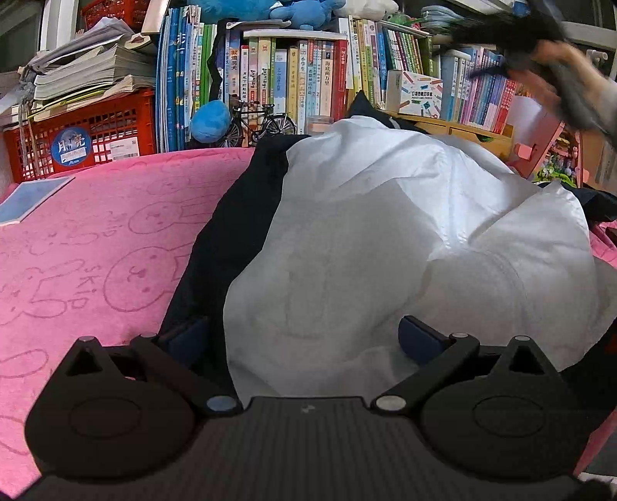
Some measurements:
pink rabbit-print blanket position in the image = <89, 247>
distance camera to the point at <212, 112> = 426 millimetres
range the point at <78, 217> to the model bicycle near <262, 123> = 371 millimetres
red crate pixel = <89, 131>
